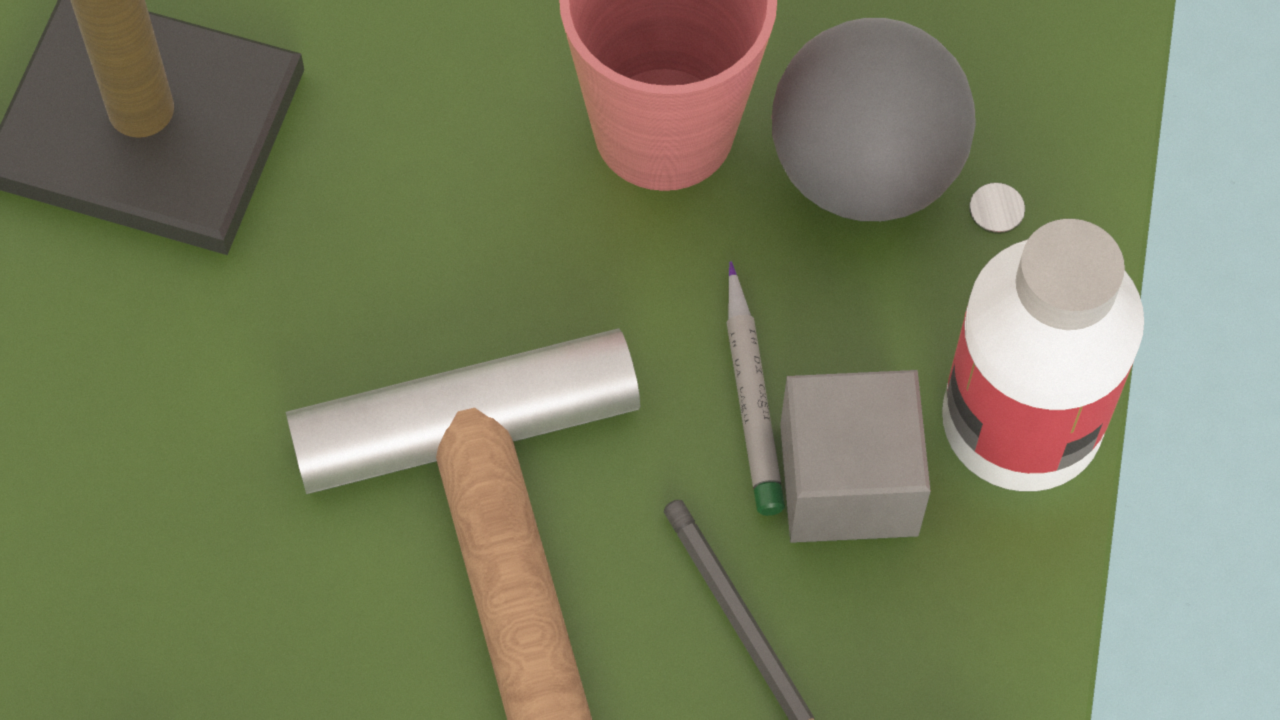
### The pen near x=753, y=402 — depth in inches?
36.3

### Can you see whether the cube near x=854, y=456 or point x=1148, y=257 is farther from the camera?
point x=1148, y=257

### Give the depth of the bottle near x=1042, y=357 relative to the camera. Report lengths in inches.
33.2

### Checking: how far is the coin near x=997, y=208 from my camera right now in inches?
37.8

